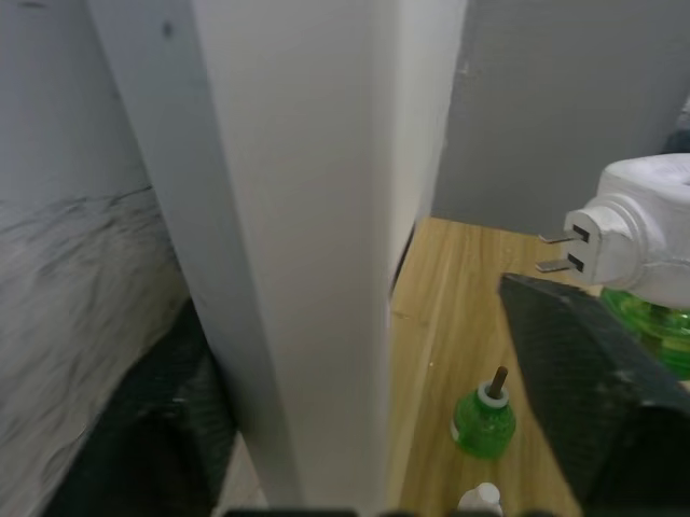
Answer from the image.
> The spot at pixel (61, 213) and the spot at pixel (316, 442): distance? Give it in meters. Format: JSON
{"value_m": 0.058}
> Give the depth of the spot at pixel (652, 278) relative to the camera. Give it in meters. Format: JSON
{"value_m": 0.147}
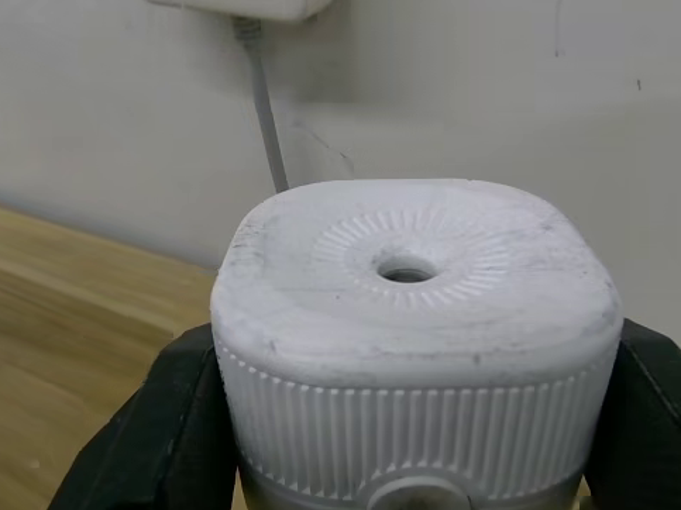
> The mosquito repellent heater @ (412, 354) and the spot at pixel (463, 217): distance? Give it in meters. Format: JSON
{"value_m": 0.039}
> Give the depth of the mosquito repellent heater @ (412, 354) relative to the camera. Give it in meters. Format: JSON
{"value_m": 0.062}
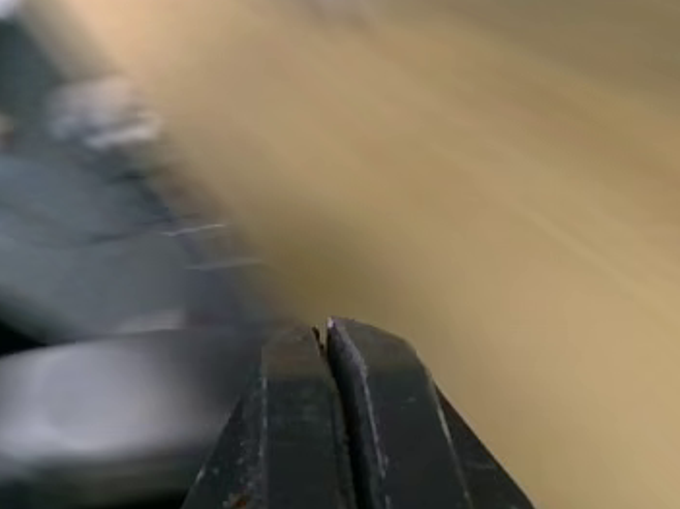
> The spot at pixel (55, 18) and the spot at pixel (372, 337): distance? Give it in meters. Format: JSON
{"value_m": 0.553}
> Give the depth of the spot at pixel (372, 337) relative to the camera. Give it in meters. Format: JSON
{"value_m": 0.083}
